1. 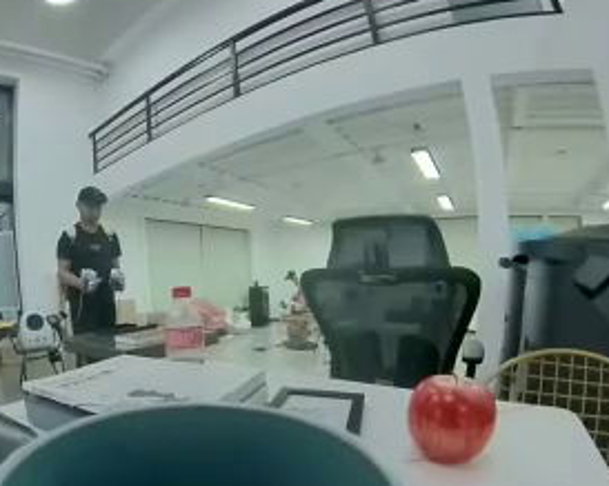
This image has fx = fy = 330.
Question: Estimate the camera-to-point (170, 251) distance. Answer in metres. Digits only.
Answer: 5.90

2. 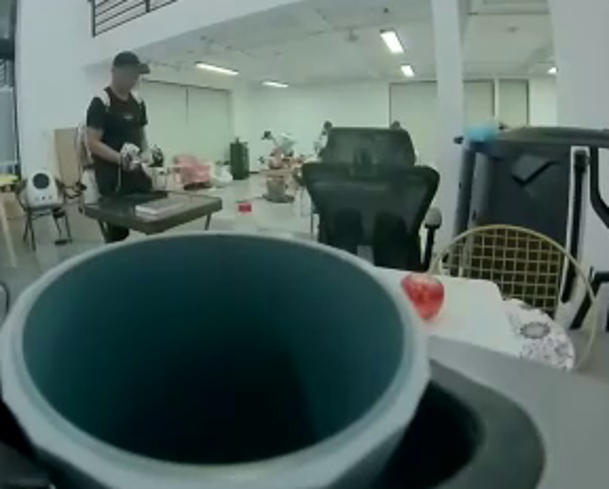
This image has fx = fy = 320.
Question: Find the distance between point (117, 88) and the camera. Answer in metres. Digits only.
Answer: 1.61

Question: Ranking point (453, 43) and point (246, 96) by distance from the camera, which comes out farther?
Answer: point (246, 96)

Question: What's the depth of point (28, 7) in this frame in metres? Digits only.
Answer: 2.72

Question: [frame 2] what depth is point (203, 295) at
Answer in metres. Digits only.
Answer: 0.10

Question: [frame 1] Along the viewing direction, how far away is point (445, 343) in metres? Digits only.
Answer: 1.00

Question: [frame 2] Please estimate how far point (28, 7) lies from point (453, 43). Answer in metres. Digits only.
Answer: 5.65

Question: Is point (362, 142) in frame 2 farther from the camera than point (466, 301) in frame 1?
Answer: Yes

